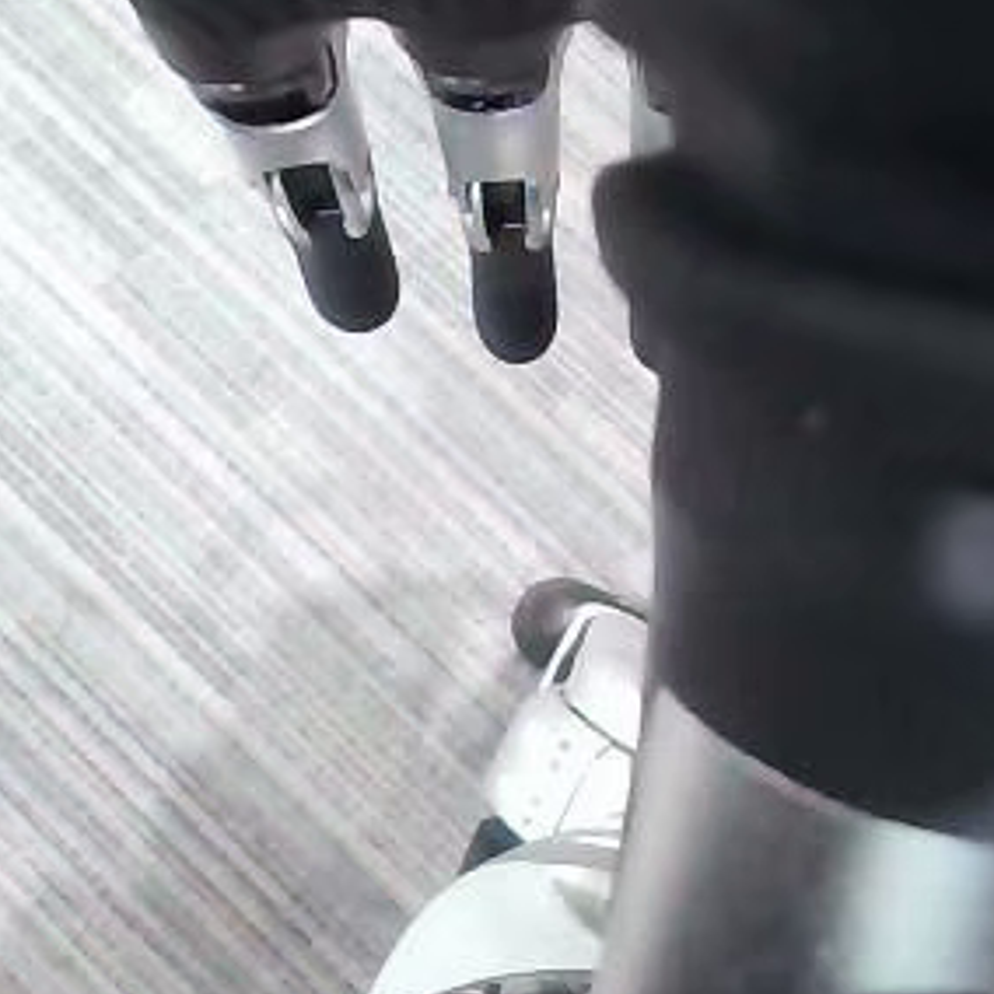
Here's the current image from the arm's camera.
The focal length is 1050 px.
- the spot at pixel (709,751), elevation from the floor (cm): 53.9
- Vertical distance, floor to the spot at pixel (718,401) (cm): 55.3
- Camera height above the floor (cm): 61.9
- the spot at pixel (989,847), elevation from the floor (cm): 54.2
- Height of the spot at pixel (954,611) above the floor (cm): 55.2
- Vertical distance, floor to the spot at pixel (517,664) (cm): 0.0
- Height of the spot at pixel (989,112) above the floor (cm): 56.8
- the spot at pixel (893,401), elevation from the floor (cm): 55.9
